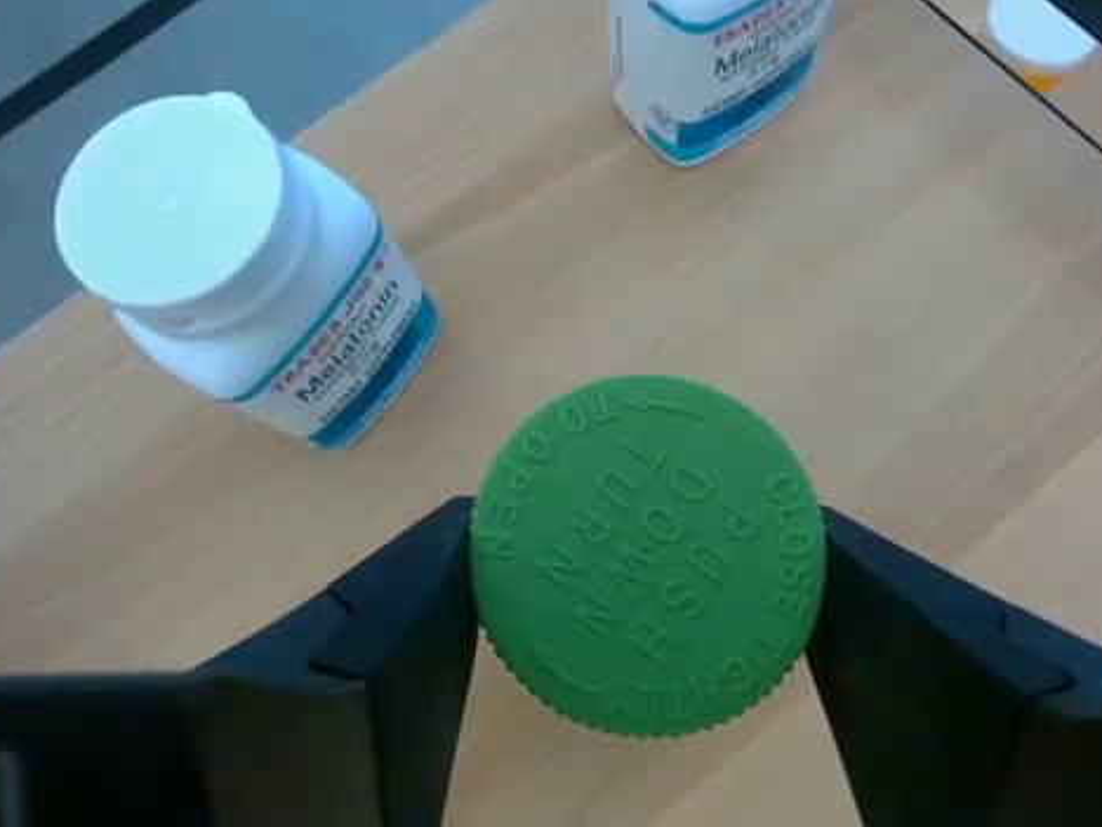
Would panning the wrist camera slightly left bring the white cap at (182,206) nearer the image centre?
yes
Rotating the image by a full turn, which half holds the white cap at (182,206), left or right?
left
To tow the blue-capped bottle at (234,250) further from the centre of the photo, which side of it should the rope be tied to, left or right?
left
